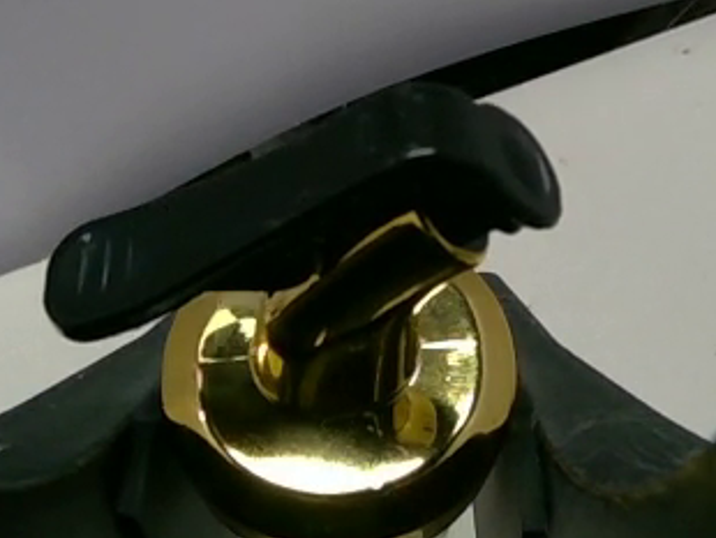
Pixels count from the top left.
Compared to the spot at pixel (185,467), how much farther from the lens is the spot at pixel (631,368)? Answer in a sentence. Depth-wise, the spot at pixel (631,368) exceeds the spot at pixel (185,467) by 36.5 cm.
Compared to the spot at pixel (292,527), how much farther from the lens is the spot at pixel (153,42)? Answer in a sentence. Depth-wise, the spot at pixel (153,42) exceeds the spot at pixel (292,527) by 37.4 cm.
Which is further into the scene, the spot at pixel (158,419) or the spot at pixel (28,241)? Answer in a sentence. From the camera's viewpoint, the farther of the spot at pixel (158,419) and the spot at pixel (28,241) is the spot at pixel (28,241).
